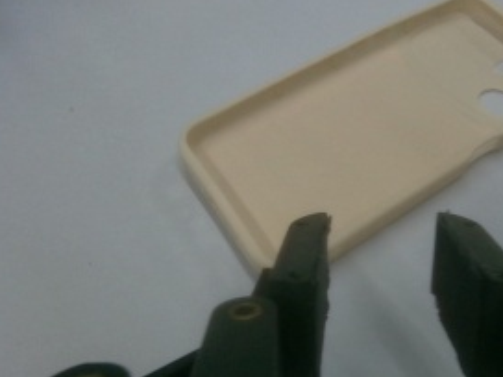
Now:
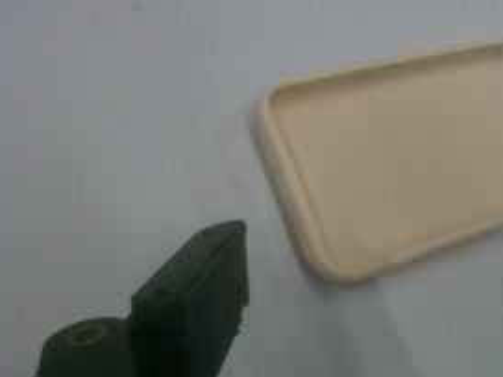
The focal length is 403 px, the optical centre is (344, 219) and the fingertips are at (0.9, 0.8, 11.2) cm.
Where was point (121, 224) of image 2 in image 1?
[78, 287]
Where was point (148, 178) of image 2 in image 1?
[97, 241]
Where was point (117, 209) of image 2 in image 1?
[73, 275]
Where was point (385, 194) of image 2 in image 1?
[322, 186]
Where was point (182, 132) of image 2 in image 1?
[120, 193]
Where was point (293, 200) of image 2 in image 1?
[226, 218]
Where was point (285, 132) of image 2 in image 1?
[212, 162]
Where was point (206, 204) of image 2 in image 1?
[151, 248]
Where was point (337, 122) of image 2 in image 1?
[261, 139]
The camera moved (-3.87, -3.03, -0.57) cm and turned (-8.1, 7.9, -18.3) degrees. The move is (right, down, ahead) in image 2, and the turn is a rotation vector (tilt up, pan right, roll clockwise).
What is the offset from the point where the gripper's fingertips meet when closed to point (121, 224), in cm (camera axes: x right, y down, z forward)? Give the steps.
Match in image 1: (78, 287)
Lens distortion: small
Corrected for the turn = (78, 287) rotated by (8.1, -7.9, 18.3) degrees = (-10, 129)
Shift in x = -10 - 121 = -131 px
Pixels from centre = -10 - 344 = -354 px
Depth = (focal length * move right - pixels from centre * move ahead) / shift = (403 * (-3.87) - (-354) * (-0.57)) / (-131) = (-1559.61 - 201.78) / (-131) = -1761.39 / (-131) = 13.4 cm
Right of the camera = (x - centre x) * depth / focal length = (121 - 344) * 13.4 / 403 = -7.4 cm
Down from the camera = (y - centre y) * depth / focal length = (224 - 219) * 13.4 / 403 = 0.2 cm
From the fingertips = (right, down, depth) - fingertips = (-7.4, 0.2, 13.4) - (0.9, 0.8, 11.2) = (-8.3, -0.6, 2.2) cm
If I closed now, would that point be between the fingertips? no
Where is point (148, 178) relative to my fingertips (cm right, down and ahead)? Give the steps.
Match in image 1: (97, 241)
Lens distortion: small
Corrected for the turn = (97, 241) rotated by (8.1, -7.9, 18.3) degrees = (25, 86)
Shift in x = 25 - 148 = -123 px
Pixels from centre = 25 - 344 = -319 px
Depth = (focal length * move right - pixels from centre * move ahead) / shift = (403 * (-3.87) - (-319) * (-0.57)) / (-123) = (-1559.61 - 181.83) / (-123) = -1741.44 / (-123) = 14.2 cm
Right of the camera = (x - centre x) * depth / focal length = (148 - 344) * 14.2 / 403 = -6.9 cm
Down from the camera = (y - centre y) * depth / focal length = (178 - 219) * 14.2 / 403 = -1.4 cm
From the fingertips = (right, down, depth) - fingertips = (-6.9, -1.4, 14.2) - (0.9, 0.8, 11.2) = (-7.8, -2.2, 3.0) cm
If I closed now, would that point be between the fingertips? no
